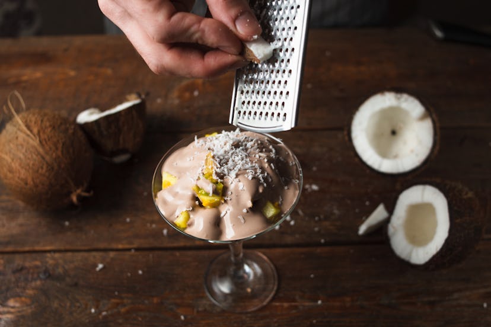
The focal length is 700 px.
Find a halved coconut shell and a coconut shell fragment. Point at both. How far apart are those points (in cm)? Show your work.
Halved coconut shell: pixel (436, 224), depth ~ 66.4 cm
Coconut shell fragment: pixel (115, 128), depth ~ 71.9 cm
Gap in the image plane ~ 32.8 cm
Depth gap = 71.9 - 66.4 = 5.5 cm
Straight-line distance = sqrt(gap in the image plane**2 + depth gap**2) = sqrt(32.8**2 + 5.5**2) = 33.3 cm
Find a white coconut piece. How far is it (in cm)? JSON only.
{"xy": [392, 132], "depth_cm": 76.4}
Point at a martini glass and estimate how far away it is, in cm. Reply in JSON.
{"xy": [235, 265], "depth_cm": 68.8}
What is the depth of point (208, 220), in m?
0.563
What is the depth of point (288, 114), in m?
0.561
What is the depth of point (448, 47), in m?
0.843
